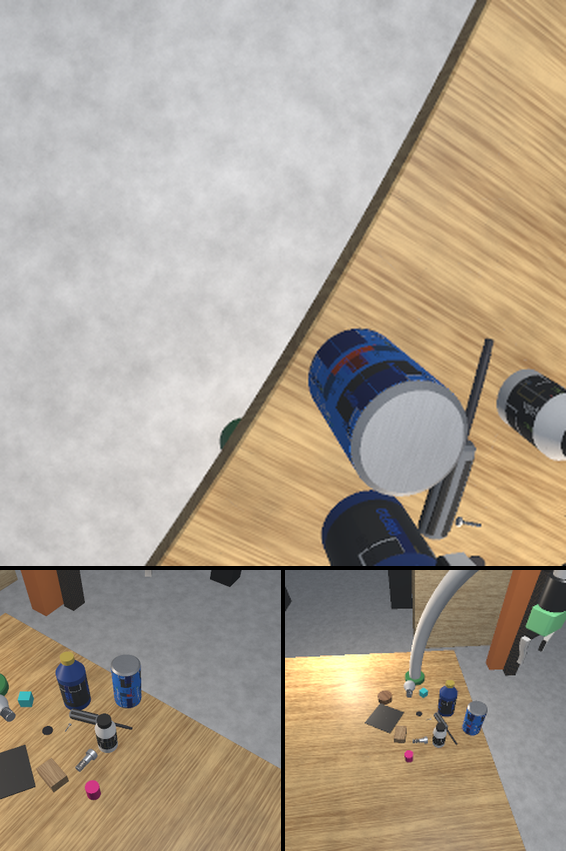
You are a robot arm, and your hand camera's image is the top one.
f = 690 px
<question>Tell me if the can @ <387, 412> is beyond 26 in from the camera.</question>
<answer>nope</answer>
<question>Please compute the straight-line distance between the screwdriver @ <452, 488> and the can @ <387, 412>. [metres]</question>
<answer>0.166 m</answer>
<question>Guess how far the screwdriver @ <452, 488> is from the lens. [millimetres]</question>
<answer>474 mm</answer>
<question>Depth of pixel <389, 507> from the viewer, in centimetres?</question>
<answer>46.5 cm</answer>
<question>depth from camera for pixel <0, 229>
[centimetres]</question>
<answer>108.7 cm</answer>
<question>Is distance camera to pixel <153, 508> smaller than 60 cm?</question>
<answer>nope</answer>
